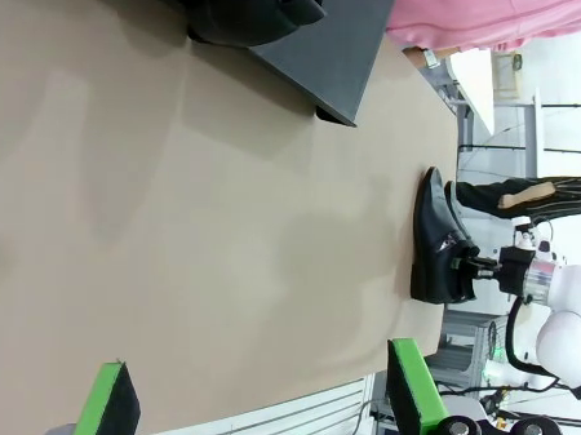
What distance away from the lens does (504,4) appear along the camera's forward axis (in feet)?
2.157

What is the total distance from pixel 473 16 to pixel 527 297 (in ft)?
1.703

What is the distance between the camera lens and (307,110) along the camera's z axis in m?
0.587

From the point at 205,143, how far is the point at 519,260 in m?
0.660

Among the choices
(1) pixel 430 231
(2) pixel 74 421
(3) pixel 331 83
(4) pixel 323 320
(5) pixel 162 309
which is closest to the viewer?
(2) pixel 74 421

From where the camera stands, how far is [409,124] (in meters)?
0.873

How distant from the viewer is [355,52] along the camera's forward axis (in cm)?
52.1

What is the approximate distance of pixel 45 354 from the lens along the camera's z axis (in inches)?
12.18

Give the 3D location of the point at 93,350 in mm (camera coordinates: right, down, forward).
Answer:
(-158, 107, 345)

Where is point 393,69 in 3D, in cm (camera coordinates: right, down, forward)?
(18.8, -26.8, 80.9)

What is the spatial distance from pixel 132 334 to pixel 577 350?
71.3 centimetres

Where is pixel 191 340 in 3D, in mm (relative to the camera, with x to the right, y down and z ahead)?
(-95, 119, 436)

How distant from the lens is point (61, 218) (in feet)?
1.056

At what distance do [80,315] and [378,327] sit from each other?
571 mm

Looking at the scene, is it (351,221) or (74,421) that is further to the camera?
(351,221)

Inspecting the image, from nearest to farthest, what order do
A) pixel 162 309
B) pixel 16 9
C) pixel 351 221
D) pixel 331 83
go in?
pixel 16 9 < pixel 162 309 < pixel 331 83 < pixel 351 221

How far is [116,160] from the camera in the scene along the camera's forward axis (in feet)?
1.187

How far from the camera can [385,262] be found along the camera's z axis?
80.3cm

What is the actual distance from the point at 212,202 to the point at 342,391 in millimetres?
702

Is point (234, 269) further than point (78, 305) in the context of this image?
Yes

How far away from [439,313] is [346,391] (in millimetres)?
296

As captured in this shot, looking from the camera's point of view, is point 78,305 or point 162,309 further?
point 162,309

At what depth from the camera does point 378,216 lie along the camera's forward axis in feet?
2.525
